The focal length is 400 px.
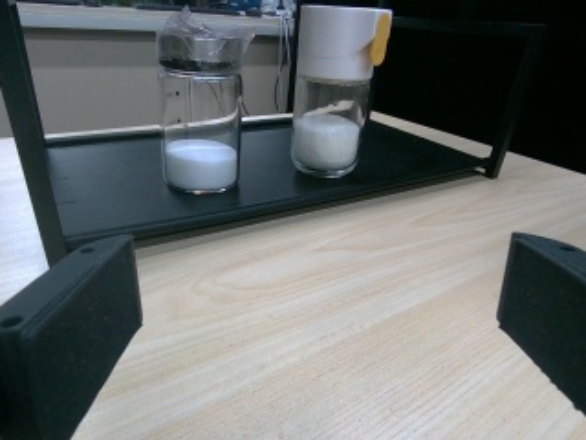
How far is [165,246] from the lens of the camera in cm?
24.5

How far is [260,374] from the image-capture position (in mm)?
163

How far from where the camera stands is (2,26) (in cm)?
15.4

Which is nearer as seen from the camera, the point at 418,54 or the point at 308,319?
the point at 308,319

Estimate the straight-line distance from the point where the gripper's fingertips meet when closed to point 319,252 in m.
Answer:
0.141

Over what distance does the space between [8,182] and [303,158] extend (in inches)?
9.42

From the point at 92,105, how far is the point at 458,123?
4.136 feet

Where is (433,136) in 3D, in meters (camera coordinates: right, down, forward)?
(0.190, -0.113, 0.540)

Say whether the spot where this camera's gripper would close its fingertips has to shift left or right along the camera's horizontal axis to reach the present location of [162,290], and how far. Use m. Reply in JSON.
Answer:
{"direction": "left", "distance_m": 0.077}

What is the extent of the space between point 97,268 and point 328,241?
208mm

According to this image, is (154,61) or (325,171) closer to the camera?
(325,171)

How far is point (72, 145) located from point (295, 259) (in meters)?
0.255

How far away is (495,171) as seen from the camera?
1.299 feet

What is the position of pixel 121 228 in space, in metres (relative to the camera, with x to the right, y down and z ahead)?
(-0.101, 0.005, 0.231)

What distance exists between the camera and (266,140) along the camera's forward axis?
42.1 centimetres

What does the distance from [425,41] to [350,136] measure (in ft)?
3.192

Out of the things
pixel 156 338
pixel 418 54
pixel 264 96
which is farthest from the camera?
pixel 264 96

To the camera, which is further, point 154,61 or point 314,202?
point 154,61

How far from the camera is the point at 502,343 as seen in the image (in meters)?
0.190

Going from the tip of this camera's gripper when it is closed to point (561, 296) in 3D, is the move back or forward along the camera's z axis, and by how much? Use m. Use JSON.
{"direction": "back", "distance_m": 0.043}

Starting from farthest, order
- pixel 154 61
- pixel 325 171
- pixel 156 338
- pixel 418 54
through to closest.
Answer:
pixel 154 61 → pixel 418 54 → pixel 325 171 → pixel 156 338

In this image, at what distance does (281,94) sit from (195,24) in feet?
5.394

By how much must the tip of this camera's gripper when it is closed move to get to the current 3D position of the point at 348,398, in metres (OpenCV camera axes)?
(0.013, 0.064, 0.043)

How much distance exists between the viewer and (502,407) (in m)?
0.158

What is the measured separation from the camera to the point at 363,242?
26.8 centimetres

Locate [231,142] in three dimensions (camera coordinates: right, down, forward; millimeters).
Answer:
(-45, -56, 287)

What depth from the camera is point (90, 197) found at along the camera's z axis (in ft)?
0.896
